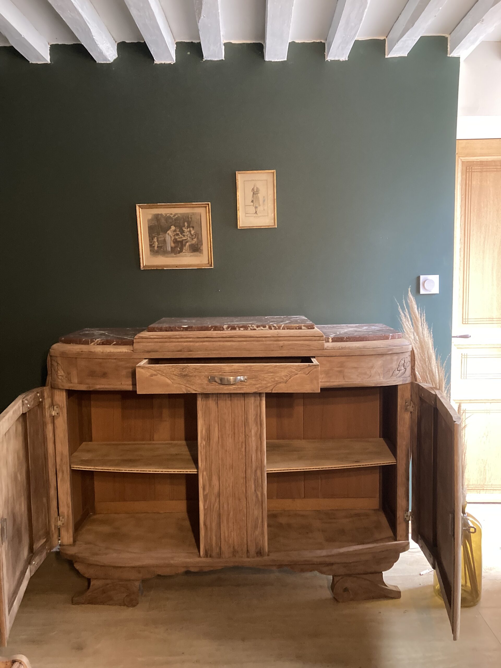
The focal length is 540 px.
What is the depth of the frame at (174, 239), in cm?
235.5
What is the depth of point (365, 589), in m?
2.105
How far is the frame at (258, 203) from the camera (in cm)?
233.7
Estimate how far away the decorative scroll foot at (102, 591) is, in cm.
213.1
